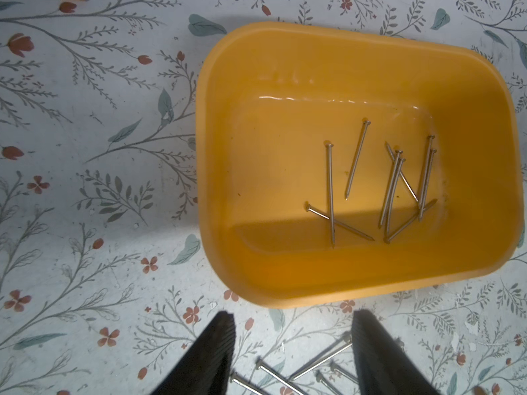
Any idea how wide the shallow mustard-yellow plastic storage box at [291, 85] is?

Around 0.163 m

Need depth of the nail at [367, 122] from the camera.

Around 0.217 m

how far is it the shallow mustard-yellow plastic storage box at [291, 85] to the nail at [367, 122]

Around 0.081 m

